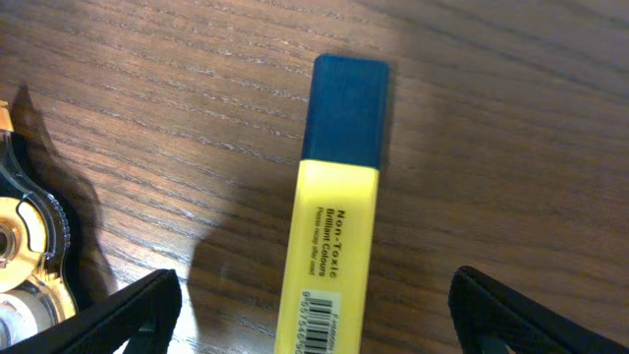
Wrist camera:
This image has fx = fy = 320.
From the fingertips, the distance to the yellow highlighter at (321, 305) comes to 5 mm.
